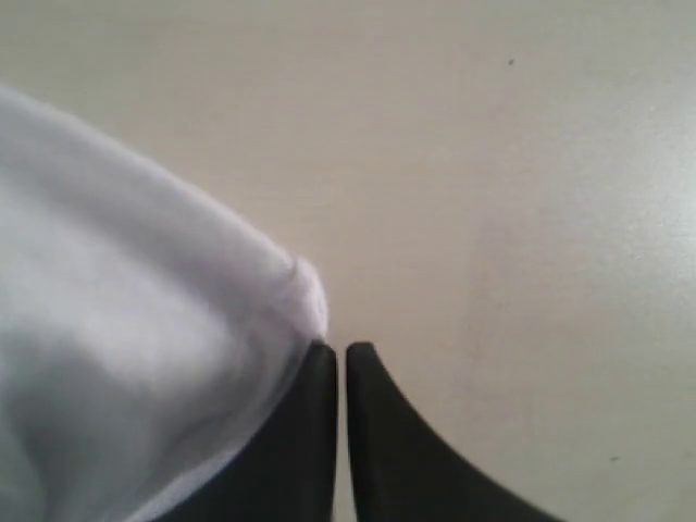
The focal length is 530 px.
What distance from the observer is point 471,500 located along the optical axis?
63 mm

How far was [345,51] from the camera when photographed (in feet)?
0.381

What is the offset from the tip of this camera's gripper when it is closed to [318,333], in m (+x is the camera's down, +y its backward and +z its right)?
(-0.011, -0.007, -0.008)

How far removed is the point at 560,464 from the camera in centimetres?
17.2

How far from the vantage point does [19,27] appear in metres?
0.094

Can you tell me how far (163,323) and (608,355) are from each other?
133mm

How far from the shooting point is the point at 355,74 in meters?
0.118

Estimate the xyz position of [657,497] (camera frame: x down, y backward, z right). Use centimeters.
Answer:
(9.3, -19.3, 11.1)

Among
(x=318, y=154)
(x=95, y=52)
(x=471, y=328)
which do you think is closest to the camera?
(x=95, y=52)

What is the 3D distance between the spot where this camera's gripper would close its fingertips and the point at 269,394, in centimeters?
2.0

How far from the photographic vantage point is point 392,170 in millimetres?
127

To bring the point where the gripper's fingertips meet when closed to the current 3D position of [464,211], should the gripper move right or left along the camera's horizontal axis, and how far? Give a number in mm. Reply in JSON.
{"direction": "right", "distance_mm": 29}

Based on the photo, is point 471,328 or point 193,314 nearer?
point 193,314

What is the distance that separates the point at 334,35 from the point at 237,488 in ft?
0.291

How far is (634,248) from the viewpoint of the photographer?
16.2cm

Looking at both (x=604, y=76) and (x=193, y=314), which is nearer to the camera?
(x=193, y=314)

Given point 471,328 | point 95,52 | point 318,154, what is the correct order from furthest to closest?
point 471,328
point 318,154
point 95,52

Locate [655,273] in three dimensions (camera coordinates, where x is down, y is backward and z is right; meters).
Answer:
(0.012, -0.167, 0.096)

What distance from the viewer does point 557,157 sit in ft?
0.472

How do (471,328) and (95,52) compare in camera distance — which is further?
(471,328)

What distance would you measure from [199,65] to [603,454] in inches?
6.70

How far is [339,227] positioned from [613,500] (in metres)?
0.144

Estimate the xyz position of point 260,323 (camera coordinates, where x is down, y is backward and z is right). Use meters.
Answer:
(0.020, -0.122, -0.019)

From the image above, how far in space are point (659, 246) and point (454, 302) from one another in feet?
0.236

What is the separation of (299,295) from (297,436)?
47 millimetres

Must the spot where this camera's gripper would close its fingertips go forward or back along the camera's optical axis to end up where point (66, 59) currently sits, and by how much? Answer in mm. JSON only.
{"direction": "back", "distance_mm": 22}

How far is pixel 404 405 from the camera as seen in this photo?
0.089m
